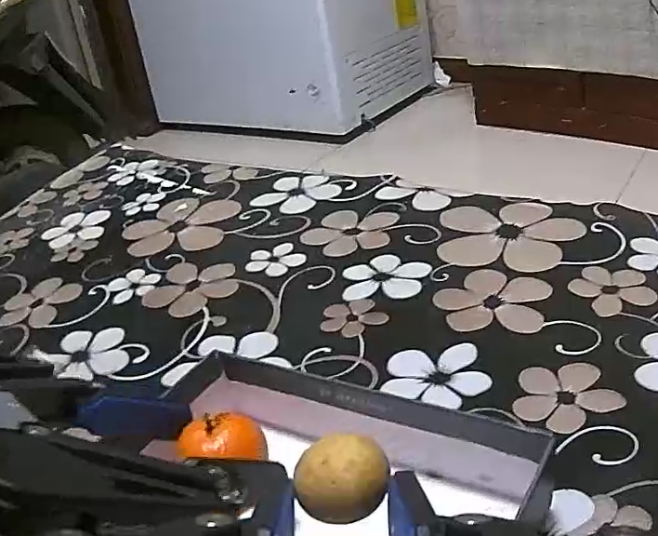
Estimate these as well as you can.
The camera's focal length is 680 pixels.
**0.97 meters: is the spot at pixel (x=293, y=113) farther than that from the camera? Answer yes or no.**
Yes.

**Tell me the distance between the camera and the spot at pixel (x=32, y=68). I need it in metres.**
Around 1.26 meters.

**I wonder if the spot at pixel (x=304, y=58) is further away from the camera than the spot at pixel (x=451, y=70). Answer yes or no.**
No.

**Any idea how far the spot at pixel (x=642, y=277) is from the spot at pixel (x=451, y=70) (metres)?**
Around 2.02 meters.

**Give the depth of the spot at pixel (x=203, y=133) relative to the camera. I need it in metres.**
Around 2.25 meters.

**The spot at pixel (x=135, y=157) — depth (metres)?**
Around 0.76 meters.

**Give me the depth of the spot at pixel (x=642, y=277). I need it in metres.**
Around 0.41 meters.

